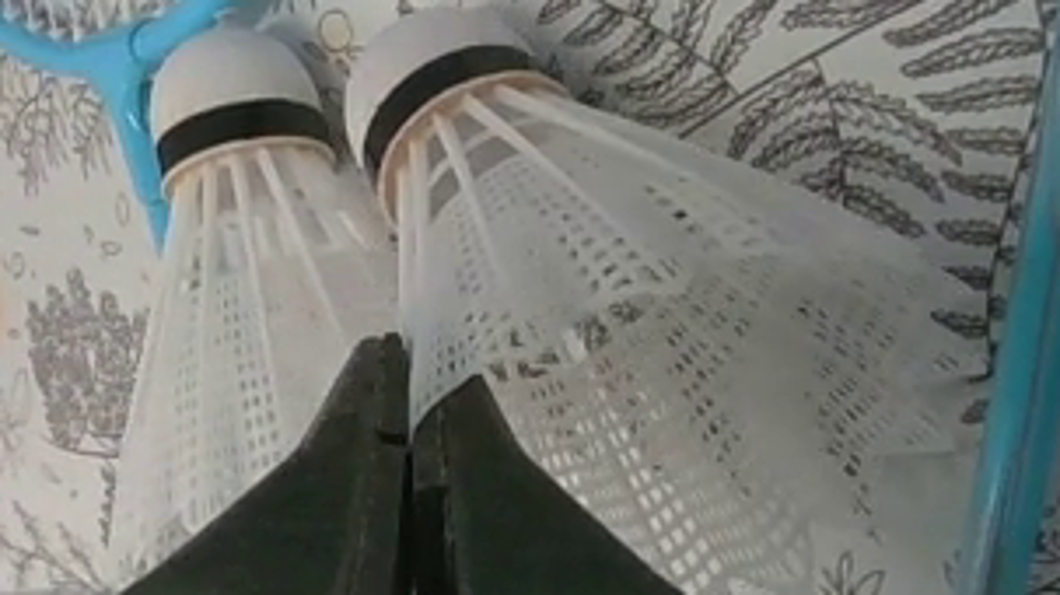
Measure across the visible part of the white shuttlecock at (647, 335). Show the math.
Physical size ≈ 6.6 cm
Endpoints: (378, 186), (873, 461)
Apparent size = √((873 − 378)² + (461 − 186)²) = 566 px
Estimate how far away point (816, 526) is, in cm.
16.2
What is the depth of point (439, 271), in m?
0.147
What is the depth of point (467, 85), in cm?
16.4
